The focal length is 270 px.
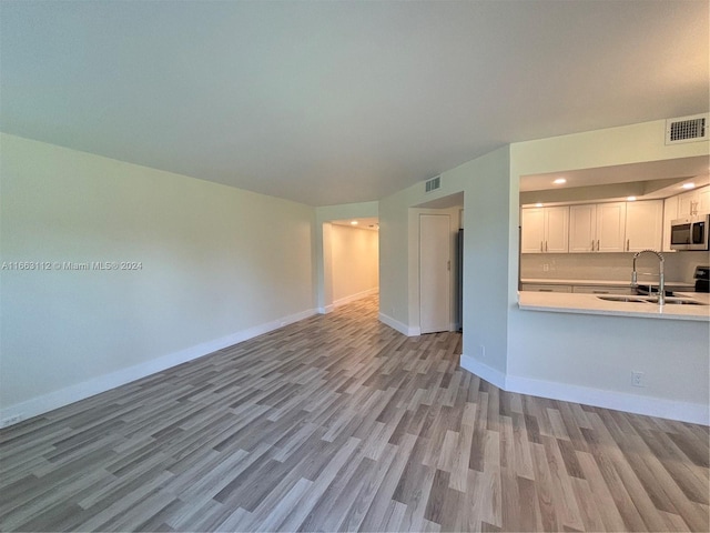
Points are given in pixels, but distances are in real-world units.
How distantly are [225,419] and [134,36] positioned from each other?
2852mm

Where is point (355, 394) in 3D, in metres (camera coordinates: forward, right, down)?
(2.98, 0.01, 1.40)

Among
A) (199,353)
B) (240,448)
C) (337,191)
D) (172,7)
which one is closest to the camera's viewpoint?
(172,7)

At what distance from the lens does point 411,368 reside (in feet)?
11.9

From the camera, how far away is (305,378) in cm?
339

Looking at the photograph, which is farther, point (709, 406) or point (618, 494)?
point (709, 406)

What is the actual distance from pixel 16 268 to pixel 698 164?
6.44 meters

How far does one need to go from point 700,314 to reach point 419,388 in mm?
2498

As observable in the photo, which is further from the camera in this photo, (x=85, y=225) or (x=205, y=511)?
(x=85, y=225)

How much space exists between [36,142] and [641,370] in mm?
6089

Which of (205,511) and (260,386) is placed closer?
(205,511)

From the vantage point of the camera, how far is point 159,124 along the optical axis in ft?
7.60

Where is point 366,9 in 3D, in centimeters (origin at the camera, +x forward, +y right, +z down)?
(123, 5, -116)

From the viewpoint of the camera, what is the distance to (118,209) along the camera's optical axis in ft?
10.6

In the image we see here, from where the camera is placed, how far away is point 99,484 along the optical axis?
1.85m

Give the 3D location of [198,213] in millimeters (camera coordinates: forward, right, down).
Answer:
(4086, -2348, -788)

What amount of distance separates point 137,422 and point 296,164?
10.3 ft

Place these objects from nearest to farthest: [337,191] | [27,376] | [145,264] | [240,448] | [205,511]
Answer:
1. [205,511]
2. [240,448]
3. [27,376]
4. [145,264]
5. [337,191]

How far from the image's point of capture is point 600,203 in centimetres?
454

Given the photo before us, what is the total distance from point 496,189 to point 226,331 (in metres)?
4.46

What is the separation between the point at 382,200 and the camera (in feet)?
18.7

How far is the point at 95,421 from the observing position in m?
2.56

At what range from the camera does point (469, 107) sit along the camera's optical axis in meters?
2.08
